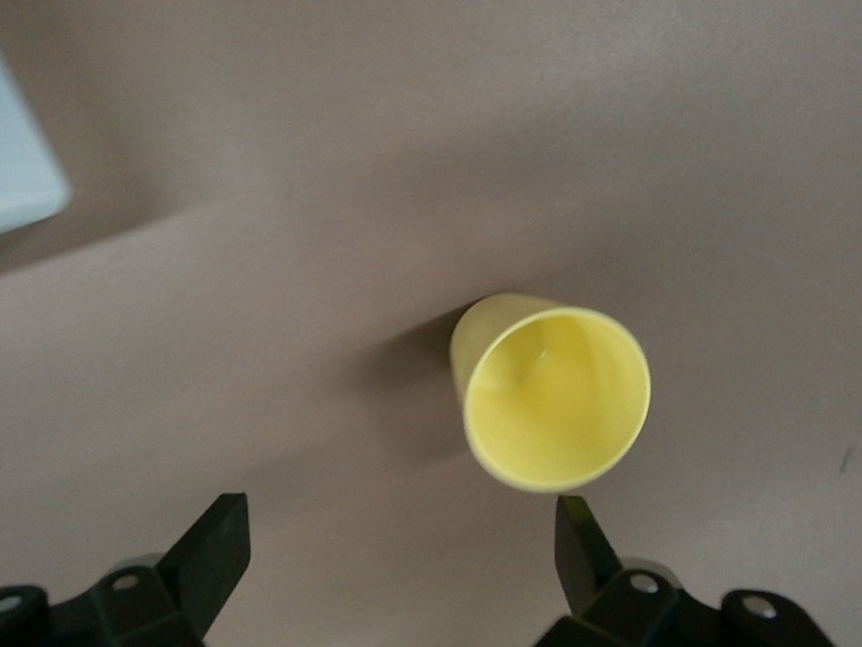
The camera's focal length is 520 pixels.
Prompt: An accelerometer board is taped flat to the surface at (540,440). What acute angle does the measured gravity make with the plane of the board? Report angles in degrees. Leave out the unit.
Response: 12

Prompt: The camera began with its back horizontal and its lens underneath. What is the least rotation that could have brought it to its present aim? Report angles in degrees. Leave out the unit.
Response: 17

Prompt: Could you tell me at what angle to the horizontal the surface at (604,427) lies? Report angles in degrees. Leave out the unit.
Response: 81

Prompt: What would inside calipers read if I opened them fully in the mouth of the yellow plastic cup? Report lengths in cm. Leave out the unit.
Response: 7.2

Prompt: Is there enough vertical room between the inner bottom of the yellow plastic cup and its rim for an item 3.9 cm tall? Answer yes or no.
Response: Yes

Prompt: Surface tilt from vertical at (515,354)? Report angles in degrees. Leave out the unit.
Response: 89

